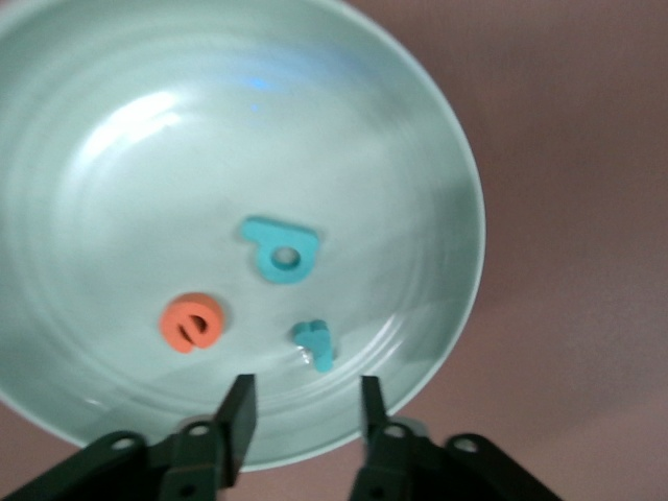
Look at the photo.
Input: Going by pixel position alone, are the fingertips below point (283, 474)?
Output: no
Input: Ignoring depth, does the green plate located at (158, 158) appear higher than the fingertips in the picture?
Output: yes
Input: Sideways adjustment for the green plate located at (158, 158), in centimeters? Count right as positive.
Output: -5.5
